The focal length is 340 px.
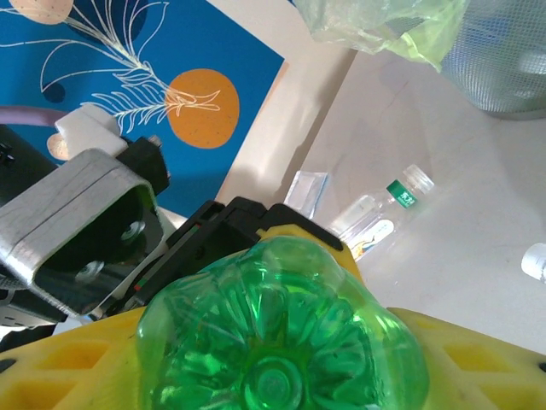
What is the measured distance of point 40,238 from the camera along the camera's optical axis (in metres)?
0.091

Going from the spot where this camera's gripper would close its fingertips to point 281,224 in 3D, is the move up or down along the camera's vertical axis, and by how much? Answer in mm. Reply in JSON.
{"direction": "up", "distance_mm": 25}

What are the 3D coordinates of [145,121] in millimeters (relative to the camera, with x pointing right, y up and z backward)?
(-247, 163, -655)

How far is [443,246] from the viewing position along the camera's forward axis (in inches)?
15.74

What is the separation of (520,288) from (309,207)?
0.382 m

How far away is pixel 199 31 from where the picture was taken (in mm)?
661

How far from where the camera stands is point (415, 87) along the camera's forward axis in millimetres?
552

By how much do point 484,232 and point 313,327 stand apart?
37.1 cm

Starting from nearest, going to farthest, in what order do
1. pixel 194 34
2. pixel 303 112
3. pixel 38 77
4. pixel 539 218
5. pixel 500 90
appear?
pixel 539 218, pixel 500 90, pixel 38 77, pixel 194 34, pixel 303 112

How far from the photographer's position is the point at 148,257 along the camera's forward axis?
149 millimetres

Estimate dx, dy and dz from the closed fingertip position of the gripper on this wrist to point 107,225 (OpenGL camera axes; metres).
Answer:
(-0.054, 0.027, -0.014)

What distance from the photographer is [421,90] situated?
0.538 meters

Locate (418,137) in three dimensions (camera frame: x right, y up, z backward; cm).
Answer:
(22.2, 10.1, -50.3)

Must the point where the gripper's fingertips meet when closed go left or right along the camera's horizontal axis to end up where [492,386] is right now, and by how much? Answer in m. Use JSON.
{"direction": "right", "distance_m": 0.037}

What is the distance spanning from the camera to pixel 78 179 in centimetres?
9.8

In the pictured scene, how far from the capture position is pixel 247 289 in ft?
0.245

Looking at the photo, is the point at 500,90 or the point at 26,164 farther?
the point at 500,90

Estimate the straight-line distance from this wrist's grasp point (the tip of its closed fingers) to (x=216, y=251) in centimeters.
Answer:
7.1

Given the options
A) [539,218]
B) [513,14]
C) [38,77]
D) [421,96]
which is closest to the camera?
[513,14]

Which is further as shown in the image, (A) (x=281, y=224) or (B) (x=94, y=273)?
(A) (x=281, y=224)

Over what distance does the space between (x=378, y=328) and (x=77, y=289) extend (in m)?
0.099

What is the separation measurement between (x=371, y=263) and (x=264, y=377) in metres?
0.437

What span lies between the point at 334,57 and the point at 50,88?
0.600 m

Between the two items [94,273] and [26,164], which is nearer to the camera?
[94,273]

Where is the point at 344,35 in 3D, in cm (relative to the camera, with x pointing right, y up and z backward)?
(7.1, 16.4, -32.2)

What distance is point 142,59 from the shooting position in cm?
63.0

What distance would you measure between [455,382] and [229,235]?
119 mm
